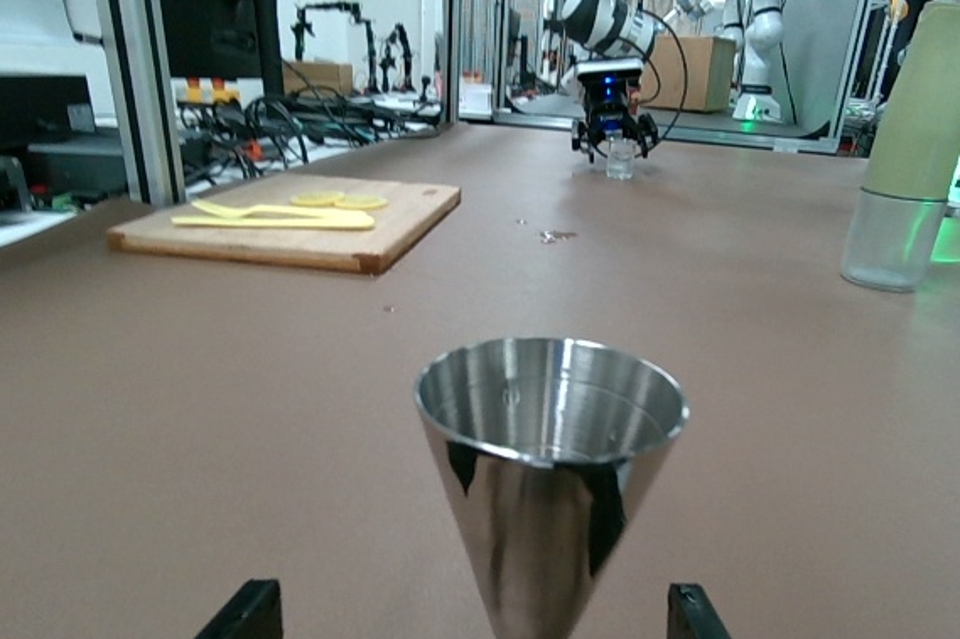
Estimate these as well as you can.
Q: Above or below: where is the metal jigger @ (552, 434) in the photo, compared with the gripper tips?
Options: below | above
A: above
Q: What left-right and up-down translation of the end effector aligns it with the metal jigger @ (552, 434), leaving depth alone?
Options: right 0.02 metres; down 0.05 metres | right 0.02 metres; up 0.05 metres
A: right 0.02 metres; up 0.05 metres
